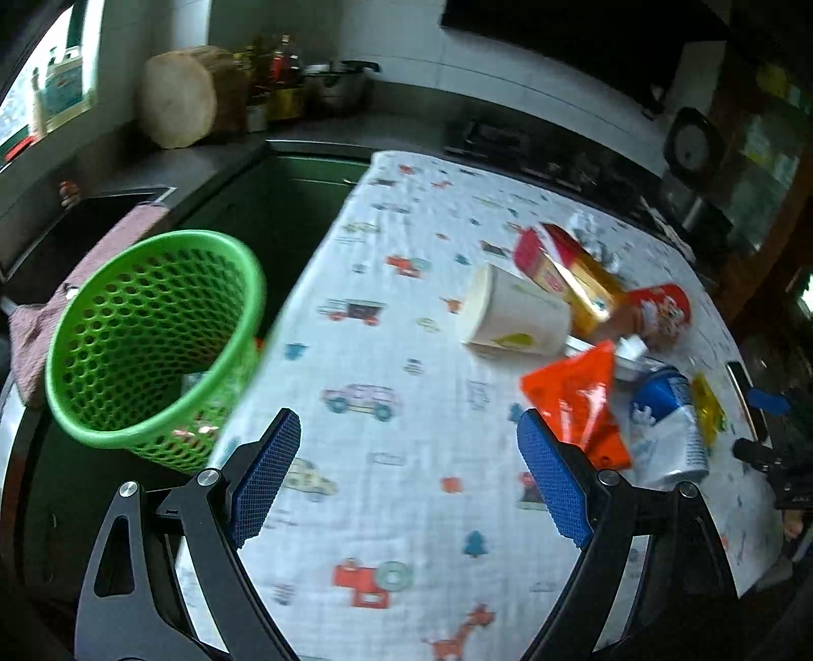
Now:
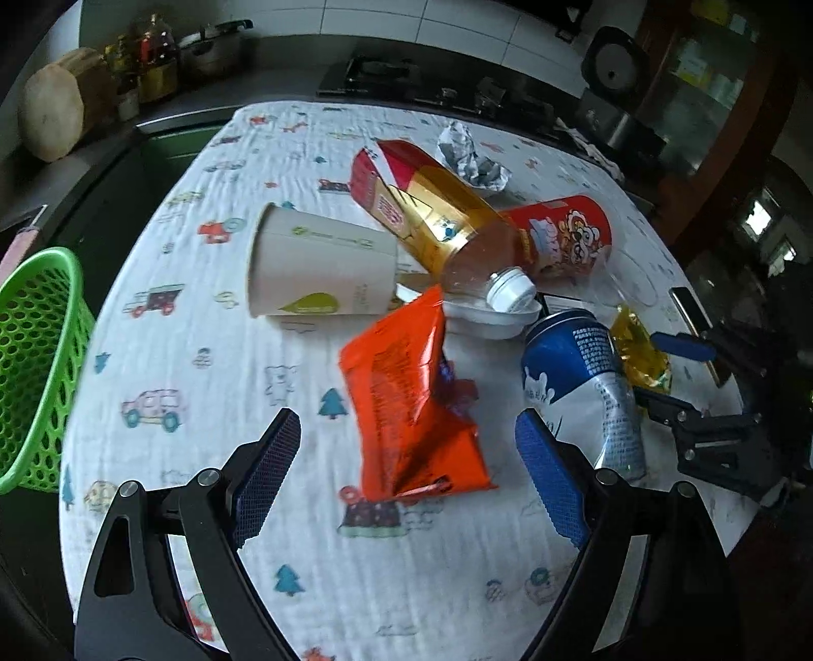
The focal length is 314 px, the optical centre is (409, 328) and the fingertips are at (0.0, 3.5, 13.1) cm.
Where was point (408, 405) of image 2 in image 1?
[584, 421]
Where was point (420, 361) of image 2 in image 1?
[596, 391]
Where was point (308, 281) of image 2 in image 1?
[519, 325]
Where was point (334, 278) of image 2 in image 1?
[535, 325]
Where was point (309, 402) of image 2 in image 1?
[501, 411]
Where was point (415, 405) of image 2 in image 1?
[589, 421]
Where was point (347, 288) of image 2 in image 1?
[540, 334]
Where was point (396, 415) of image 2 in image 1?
[574, 427]
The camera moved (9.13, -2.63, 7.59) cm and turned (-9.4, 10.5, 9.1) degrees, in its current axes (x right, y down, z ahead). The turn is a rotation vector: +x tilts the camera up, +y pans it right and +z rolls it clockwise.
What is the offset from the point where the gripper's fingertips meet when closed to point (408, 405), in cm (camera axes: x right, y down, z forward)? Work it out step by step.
Same point in image 1: (584, 421)
Lens distortion: too large to triangulate
Depth by eye ≈ 13.0 cm
Right of the camera = (x − centre x) × depth ÷ focal length = (408 − 409) × 13.0 ÷ 314 = 0.0 cm
Down from the camera = (y − centre y) × depth ÷ focal length = (405 − 328) × 13.0 ÷ 314 = 3.2 cm
Offset = (right, down, depth) − fingertips = (0.0, 3.2, 13.0) − (0.0, 3.5, 13.1) = (0.0, -0.3, -0.1) cm
Would closing now pinch that exact spot? yes
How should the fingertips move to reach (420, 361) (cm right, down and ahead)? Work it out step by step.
Same point in image 1: (596, 391)
Lens distortion: too large to triangulate
Depth by eye ≈ 13.2 cm
Right of the camera = (x − centre x) × depth ÷ focal length = (420 − 409) × 13.2 ÷ 314 = 0.5 cm
Down from the camera = (y − centre y) × depth ÷ focal length = (361 − 328) × 13.2 ÷ 314 = 1.4 cm
Offset = (right, down, depth) − fingertips = (0.5, 1.4, 13.2) − (0.0, 3.5, 13.1) = (0.5, -2.1, 0.1) cm
Would closing now pinch that exact spot? no
